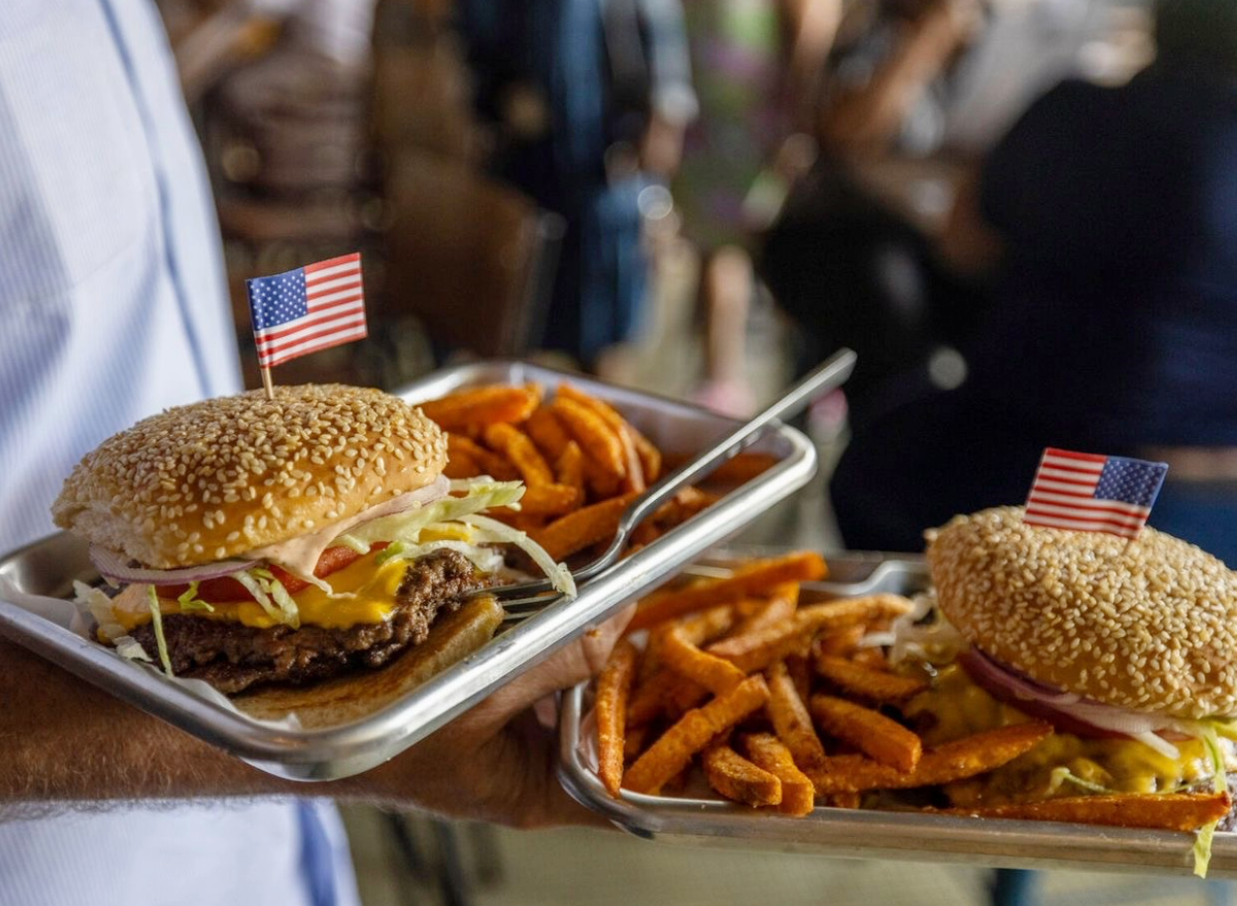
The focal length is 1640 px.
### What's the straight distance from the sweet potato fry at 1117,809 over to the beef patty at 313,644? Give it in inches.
about 9.3 inches

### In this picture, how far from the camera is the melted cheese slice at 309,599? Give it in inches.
about 18.1 inches

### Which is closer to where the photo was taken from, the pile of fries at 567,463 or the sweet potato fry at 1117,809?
the sweet potato fry

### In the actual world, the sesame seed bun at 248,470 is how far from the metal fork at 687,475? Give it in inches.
about 5.5 inches

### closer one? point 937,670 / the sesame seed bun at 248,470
the sesame seed bun at 248,470

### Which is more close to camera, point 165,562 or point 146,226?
point 165,562

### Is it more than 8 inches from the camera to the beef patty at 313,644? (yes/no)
yes

